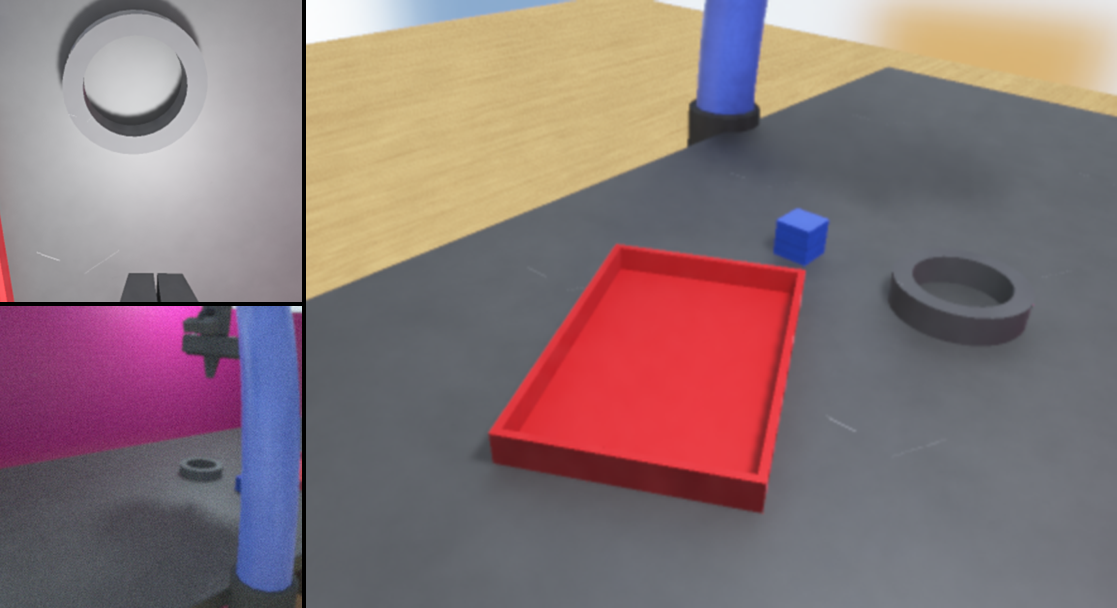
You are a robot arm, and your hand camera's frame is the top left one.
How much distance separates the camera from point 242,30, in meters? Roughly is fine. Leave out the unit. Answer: 0.33
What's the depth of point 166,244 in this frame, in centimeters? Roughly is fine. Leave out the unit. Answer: 41
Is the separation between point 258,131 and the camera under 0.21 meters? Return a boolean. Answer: false
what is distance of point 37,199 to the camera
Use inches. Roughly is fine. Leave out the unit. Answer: 15
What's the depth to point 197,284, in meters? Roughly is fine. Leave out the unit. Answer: 0.43
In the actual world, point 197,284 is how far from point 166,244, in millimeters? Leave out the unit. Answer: 55
